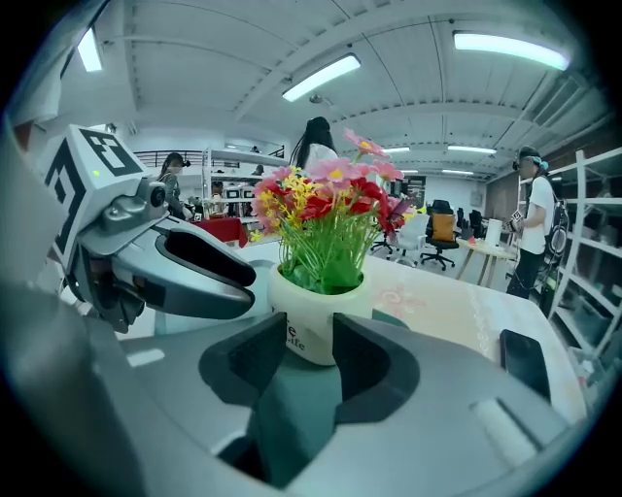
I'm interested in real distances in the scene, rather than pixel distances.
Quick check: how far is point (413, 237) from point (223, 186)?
3.31 m
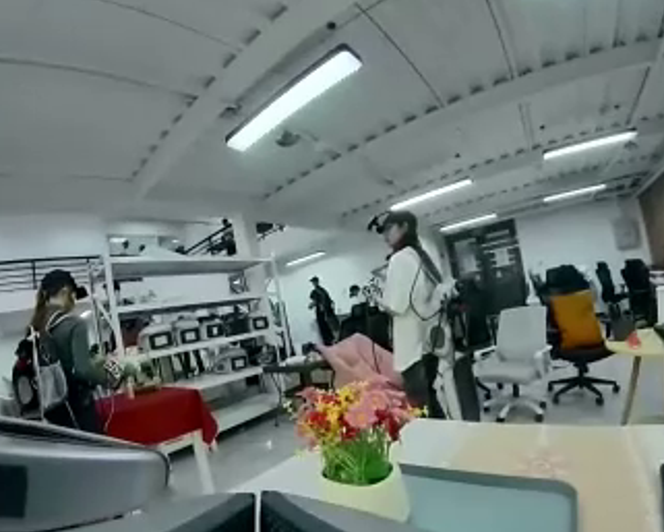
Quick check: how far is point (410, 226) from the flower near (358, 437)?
1.68 m
